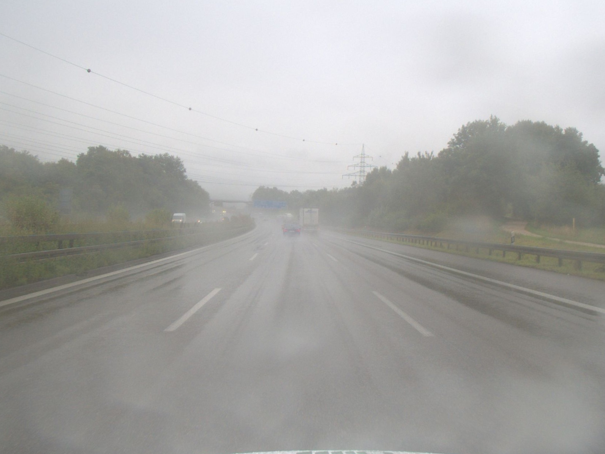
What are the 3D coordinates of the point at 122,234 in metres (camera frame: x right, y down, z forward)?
(-7.08, 0.27, 24.30)

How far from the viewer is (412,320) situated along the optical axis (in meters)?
10.1

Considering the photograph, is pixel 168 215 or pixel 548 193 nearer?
pixel 168 215

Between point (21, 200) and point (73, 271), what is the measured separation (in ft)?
14.7

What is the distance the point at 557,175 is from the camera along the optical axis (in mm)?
68097

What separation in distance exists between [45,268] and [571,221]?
63.6 meters

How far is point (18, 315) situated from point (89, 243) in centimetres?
674

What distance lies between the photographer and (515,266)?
27.1m

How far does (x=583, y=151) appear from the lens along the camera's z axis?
7705 cm

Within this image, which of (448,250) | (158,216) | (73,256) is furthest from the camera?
(158,216)

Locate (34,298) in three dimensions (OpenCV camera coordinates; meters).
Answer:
(-5.55, 1.41, 12.81)

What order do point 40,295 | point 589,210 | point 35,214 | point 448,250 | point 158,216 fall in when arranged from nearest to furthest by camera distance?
point 40,295 < point 35,214 < point 448,250 < point 158,216 < point 589,210

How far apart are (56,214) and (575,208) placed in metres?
59.6

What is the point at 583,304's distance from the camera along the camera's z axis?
40.6ft

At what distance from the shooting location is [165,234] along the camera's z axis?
32883 millimetres

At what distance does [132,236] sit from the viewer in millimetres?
26044

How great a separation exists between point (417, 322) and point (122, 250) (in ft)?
53.0

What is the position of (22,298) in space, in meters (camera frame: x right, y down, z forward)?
(-5.61, 1.37, 12.37)

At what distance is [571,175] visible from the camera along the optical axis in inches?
2647

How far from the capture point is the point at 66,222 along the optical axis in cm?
2365

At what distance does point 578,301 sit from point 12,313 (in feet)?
40.6

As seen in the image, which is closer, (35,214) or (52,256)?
(52,256)

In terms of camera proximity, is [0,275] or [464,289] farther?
[464,289]
